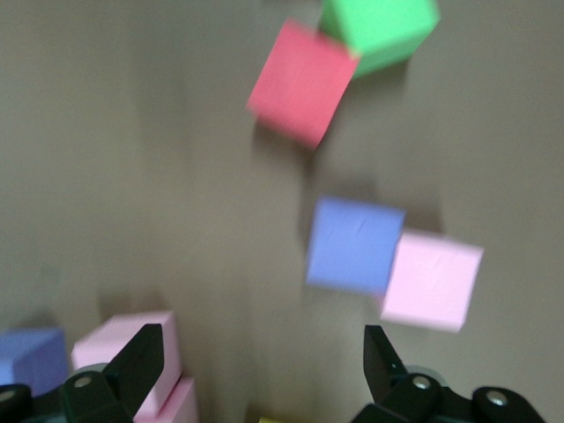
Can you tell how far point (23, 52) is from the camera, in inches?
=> about 11.9 in
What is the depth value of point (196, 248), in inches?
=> about 12.5 in
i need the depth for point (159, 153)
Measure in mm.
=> about 309 mm
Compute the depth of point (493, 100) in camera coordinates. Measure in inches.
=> about 11.6 in
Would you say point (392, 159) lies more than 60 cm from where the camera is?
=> no
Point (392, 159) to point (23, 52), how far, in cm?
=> about 34.3 cm
